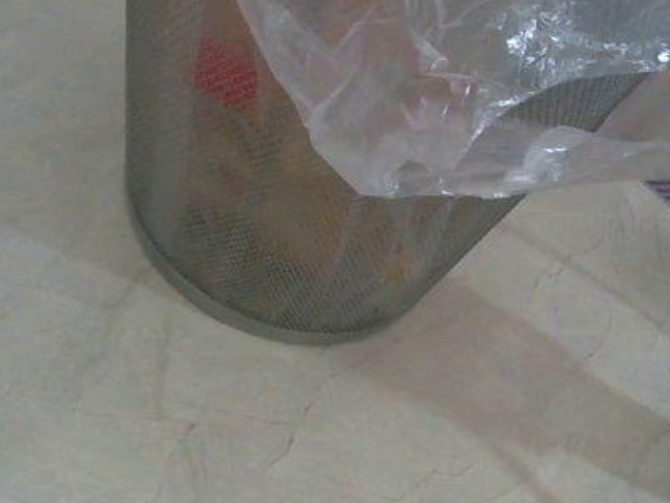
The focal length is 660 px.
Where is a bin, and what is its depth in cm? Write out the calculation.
Position in the image: (249, 223)
Opposite edges: (128, 52), (416, 301)
Size in pixels = sqrt((416 - 128)**2 + (301 - 52)**2) = 381 px
Physical size ~ 19.5 cm
Depth = focal length * physical size / size in pixels = 660 * 19.5 / 381 = 33.8 cm
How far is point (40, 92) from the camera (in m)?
0.41
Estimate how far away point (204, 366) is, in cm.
36.6
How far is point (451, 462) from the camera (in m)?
0.40
